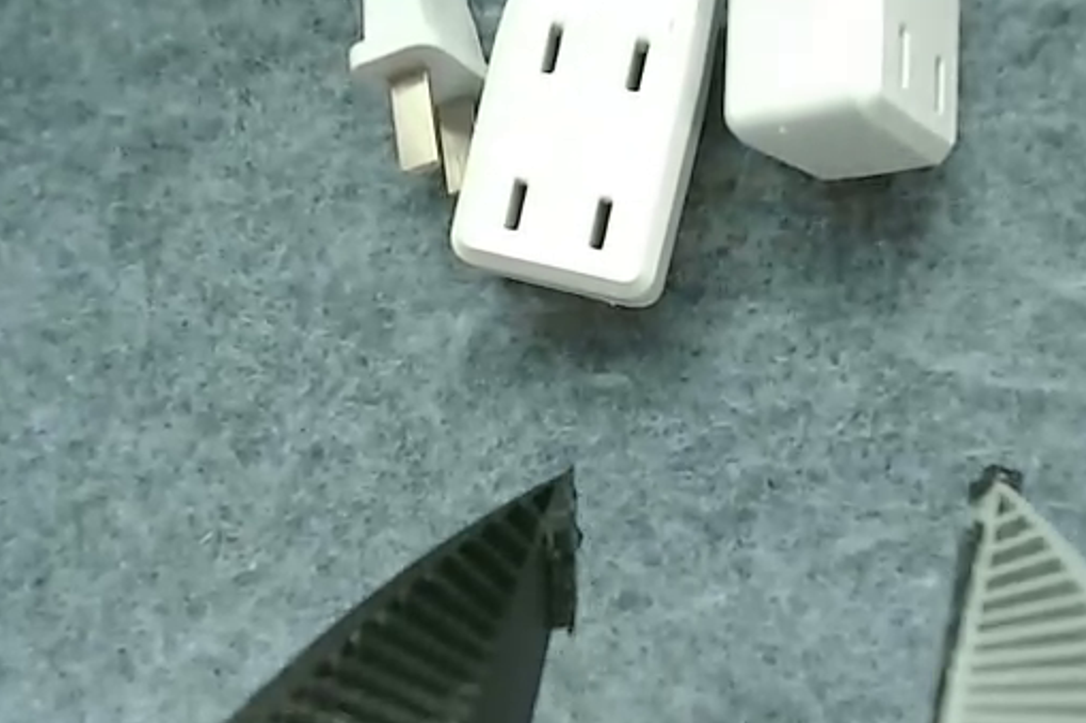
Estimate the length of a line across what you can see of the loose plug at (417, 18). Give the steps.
Real size ≈ 1.6 cm
Edges: (363, 12), (474, 25)
Apparent size = √((474 − 363)² + (25 − 12)²) = 112 px
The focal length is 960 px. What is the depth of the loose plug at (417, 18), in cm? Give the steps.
Depth = focal length × real size ÷ apparent size = 960 × 1.6 ÷ 112 = 13.7 cm
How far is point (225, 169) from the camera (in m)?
0.161
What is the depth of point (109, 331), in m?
0.166
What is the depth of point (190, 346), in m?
0.163
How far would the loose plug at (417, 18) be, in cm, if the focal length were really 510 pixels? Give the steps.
Depth = focal length × real size ÷ apparent size = 510 × 1.6 ÷ 112 = 7.3 cm
